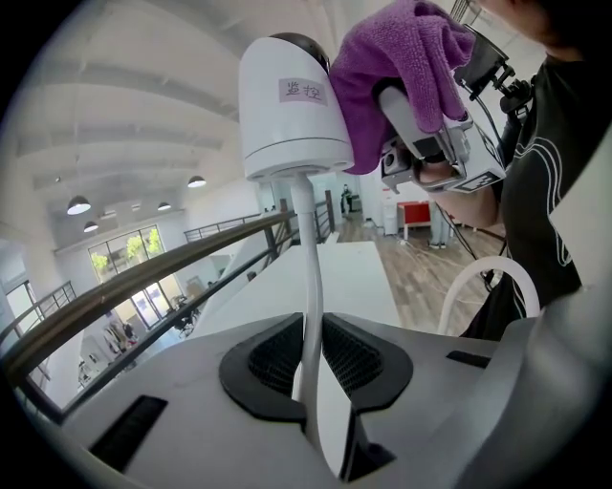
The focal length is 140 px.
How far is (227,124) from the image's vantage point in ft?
10.576

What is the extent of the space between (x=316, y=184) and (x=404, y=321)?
5680 millimetres

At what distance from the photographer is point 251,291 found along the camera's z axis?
634 millimetres

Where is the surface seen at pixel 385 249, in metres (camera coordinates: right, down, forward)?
(1.558, 0.151, 2.757)

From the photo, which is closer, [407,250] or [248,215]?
[407,250]

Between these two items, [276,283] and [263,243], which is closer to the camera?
[276,283]

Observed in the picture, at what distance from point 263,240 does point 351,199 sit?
17.164 ft

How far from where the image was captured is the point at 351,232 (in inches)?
169.23

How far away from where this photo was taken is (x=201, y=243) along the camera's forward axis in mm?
584

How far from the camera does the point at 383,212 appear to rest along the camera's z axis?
350.4cm

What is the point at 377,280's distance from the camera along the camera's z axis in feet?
1.825

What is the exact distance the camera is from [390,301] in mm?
425

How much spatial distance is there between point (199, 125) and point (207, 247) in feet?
15.354

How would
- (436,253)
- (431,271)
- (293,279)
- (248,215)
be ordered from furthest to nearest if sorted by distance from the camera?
1. (248,215)
2. (436,253)
3. (431,271)
4. (293,279)

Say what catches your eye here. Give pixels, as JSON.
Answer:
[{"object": "thin white stem", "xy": [306, 257]}, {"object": "bunched cloth", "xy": [402, 56]}]

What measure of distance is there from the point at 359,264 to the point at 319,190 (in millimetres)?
5601

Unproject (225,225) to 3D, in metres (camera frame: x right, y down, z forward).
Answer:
(-3.621, -0.711, 5.660)

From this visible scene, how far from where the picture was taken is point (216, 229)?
19.422 feet
